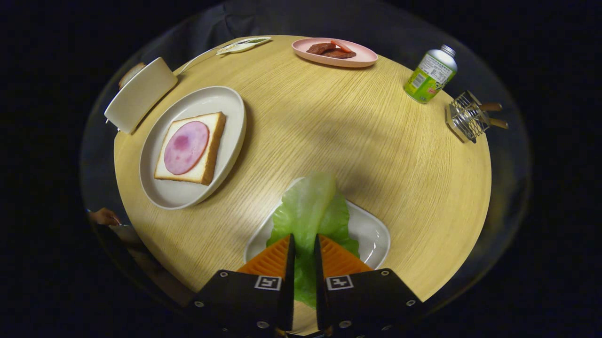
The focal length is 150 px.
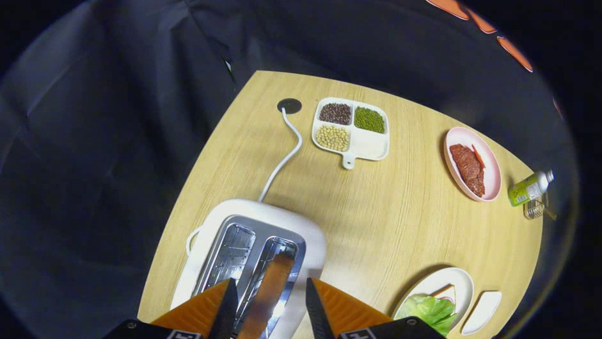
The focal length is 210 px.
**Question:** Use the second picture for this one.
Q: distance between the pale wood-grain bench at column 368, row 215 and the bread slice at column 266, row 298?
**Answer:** 24.6 cm

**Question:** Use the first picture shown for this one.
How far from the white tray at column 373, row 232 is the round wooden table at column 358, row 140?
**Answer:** 12.4 cm

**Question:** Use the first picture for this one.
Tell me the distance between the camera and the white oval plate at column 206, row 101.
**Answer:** 17.8 cm

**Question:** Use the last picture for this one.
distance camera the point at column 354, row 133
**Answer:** 41.1 cm

